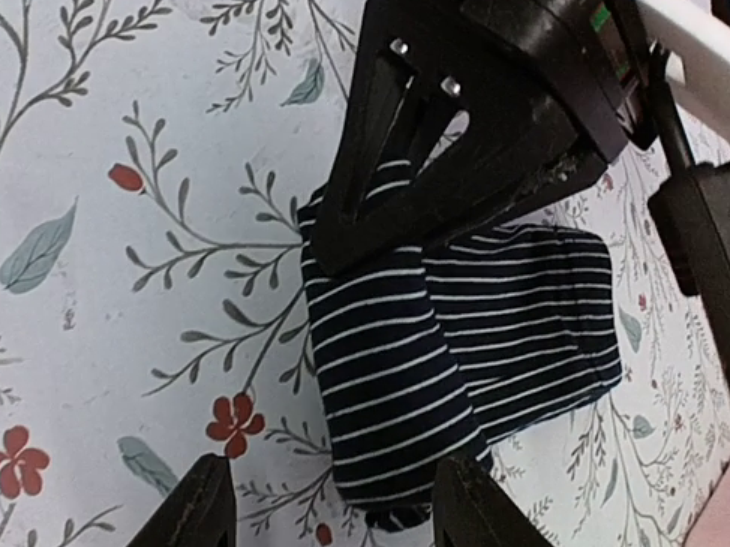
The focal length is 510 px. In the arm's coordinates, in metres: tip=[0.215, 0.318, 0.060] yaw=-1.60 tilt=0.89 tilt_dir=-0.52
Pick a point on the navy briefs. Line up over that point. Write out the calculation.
Navy briefs: pixel (507, 339)
Spot straight below the gripper: (244, 444)
Error right in the picture ≈ 0.094 m
Error up in the picture ≈ 0.030 m
Picture right, in the arm's axes = (cos(yaw), sin(yaw)) = (cos(-1.60), sin(-1.60)) = (-0.029, -1.000)
Picture up, in the arm's axes = (-sin(yaw), cos(yaw)) = (1.000, -0.029)
Move = error right × picture right + error up × picture up = 0.094 × (-0.029, -1.000) + 0.030 × (1.000, -0.029) = (0.027, -0.095) m
Target = tip + move = (0.215, 0.318) + (0.027, -0.095) = (0.242, 0.223) m
Length of the move = √(0.027² + (-0.095)²) = 0.099 m
Lined up before moving (within 0.02 m)? 0.099 ≥ 0.02, so no
